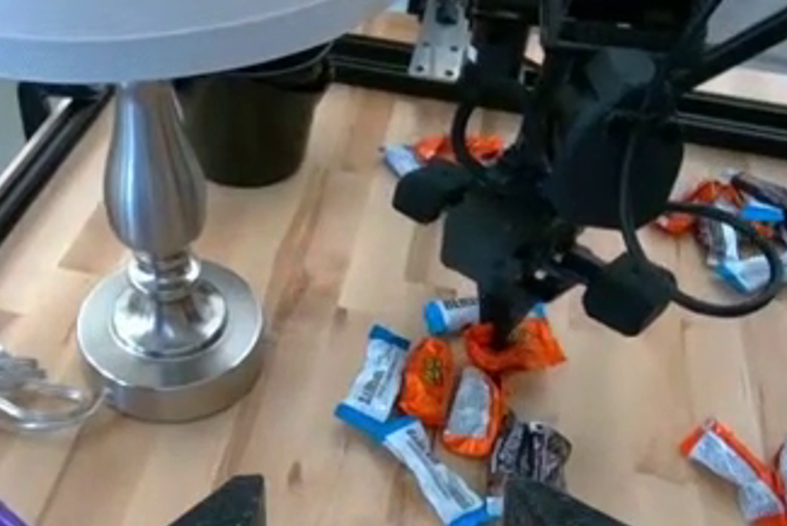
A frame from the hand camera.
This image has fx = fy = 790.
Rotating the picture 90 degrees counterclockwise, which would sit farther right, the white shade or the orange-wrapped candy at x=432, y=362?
The orange-wrapped candy.

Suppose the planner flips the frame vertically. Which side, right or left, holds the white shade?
Left.

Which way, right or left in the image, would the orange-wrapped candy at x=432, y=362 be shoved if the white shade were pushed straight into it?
Right.

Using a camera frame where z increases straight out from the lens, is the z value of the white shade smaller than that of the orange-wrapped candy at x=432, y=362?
Yes.

